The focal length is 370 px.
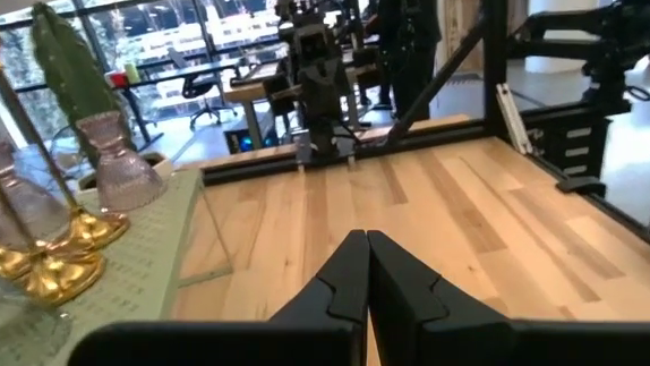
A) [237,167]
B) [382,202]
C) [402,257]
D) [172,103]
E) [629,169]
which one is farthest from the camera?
[172,103]

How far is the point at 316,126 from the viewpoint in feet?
2.614

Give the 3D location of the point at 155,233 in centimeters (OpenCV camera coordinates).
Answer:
(-15.1, 4.6, 32.9)

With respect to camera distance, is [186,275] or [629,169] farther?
[629,169]

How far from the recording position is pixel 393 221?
56.9cm

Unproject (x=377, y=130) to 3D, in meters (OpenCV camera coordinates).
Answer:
(0.144, -0.142, 0.999)

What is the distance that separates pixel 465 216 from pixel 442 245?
0.081 m

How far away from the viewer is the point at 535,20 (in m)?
0.902

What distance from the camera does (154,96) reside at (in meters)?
4.504

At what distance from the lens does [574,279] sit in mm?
393

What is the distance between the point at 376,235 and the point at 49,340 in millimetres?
224

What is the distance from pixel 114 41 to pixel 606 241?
16.379 feet

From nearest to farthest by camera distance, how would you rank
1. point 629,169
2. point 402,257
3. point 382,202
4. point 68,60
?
point 402,257 < point 68,60 < point 382,202 < point 629,169

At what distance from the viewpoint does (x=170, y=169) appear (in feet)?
1.873

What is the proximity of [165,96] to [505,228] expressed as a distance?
4.705 meters

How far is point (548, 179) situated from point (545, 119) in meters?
0.264

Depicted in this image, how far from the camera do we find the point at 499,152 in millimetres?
728

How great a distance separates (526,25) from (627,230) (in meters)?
0.683

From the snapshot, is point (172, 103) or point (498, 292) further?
point (172, 103)

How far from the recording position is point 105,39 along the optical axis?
13.882 feet

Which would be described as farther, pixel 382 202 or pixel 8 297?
pixel 382 202

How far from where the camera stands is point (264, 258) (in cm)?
54.2

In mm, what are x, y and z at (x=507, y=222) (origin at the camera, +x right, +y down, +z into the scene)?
(258, 56, 509)
